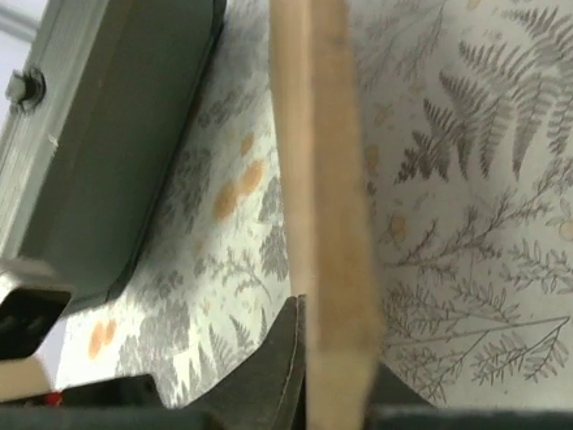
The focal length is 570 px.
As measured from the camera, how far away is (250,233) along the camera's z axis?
457mm

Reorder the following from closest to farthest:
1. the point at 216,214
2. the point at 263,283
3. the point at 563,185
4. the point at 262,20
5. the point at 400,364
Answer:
1. the point at 563,185
2. the point at 400,364
3. the point at 263,283
4. the point at 216,214
5. the point at 262,20

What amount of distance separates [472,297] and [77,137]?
0.880 feet

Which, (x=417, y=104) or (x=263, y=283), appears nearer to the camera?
(x=417, y=104)

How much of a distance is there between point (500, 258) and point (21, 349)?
22.2cm

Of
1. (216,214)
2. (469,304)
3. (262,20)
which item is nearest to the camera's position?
(469,304)

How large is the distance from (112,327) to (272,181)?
29.9cm

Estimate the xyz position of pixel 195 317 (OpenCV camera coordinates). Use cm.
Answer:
(-7.7, 8.9, 48.8)

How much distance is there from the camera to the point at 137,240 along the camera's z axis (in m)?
0.594

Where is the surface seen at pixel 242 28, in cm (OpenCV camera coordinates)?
(-4.3, -18.8, 58.1)

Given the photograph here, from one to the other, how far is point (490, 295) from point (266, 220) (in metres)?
0.214

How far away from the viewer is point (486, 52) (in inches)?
12.28

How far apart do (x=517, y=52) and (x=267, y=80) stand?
0.839 ft

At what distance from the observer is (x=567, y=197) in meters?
0.248

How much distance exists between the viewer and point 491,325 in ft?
0.852

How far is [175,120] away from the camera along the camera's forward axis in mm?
568

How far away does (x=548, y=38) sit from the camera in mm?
282

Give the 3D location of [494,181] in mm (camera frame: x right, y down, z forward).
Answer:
(106, -17, 283)

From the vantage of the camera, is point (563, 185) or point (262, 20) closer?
point (563, 185)

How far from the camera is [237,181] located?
1.632ft

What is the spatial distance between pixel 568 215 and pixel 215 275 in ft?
1.000

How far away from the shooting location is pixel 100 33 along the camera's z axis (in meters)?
0.371

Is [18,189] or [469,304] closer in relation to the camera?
[469,304]
